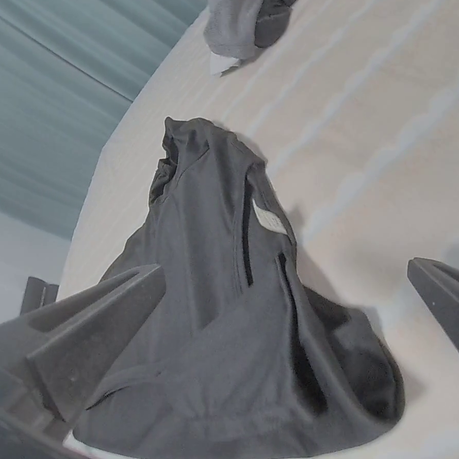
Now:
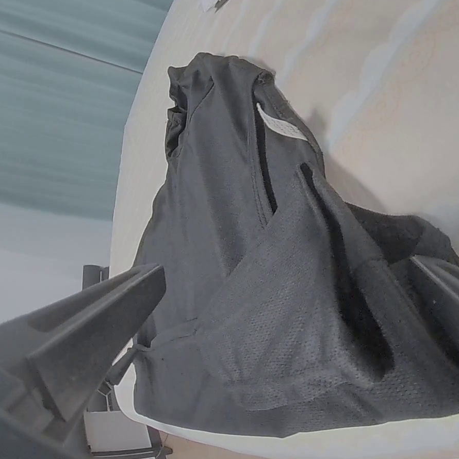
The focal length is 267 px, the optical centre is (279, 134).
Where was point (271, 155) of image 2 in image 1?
[253, 234]
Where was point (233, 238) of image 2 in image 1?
[208, 296]
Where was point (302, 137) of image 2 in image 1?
[282, 230]
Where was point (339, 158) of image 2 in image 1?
[310, 251]
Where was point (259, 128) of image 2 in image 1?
[246, 207]
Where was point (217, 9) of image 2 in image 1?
[222, 75]
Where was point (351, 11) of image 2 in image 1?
[340, 132]
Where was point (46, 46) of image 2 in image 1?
[46, 49]
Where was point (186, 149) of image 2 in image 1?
[171, 202]
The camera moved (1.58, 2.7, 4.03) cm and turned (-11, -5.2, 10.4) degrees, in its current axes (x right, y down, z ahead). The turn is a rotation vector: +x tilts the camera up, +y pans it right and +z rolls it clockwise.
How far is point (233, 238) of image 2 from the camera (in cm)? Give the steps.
Same point in image 1: (208, 296)
Lens distortion: too large to triangulate
Depth by eye ≈ 19.6 cm
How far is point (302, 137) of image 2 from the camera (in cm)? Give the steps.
Same point in image 1: (282, 230)
Lens distortion: small
Corrected for the turn = (282, 230) rotated by (11, 5.2, -10.4) degrees = (318, 172)
Disparity in y = 172 - 137 = 35 px
Pixels from centre = 172 - 134 = 38 px
Depth = (focal length · move down - pixels from centre · move ahead) / disparity = (267 · 2.7 - 38 · 4.03) / 35 = (720.9 - 153.14) / 35 = 567.76 / 35 = 16.2 cm
